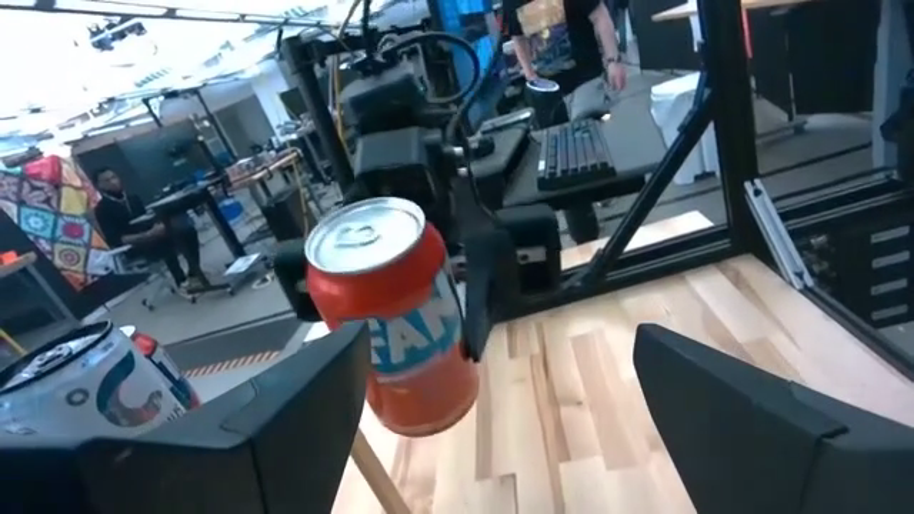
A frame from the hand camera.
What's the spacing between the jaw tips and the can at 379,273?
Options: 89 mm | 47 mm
89 mm
